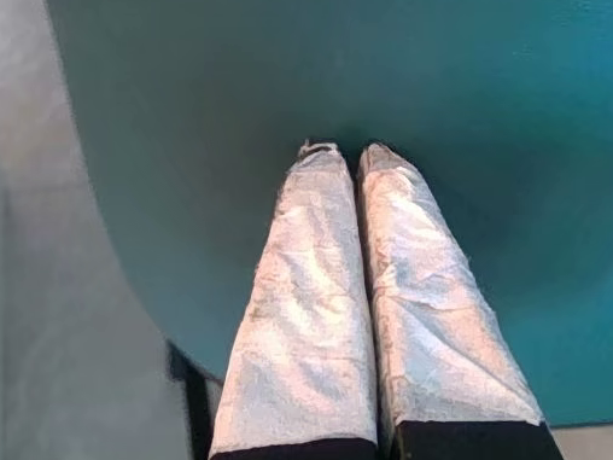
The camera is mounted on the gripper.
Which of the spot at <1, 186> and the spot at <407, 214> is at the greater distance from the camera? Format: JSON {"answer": "spot at <1, 186>"}
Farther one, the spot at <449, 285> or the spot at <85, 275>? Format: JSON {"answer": "spot at <85, 275>"}
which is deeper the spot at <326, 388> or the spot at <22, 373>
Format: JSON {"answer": "spot at <22, 373>"}
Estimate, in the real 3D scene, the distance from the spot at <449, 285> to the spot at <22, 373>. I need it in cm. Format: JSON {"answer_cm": 86.0}
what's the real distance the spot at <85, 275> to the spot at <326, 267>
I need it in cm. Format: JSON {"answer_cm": 91.7}
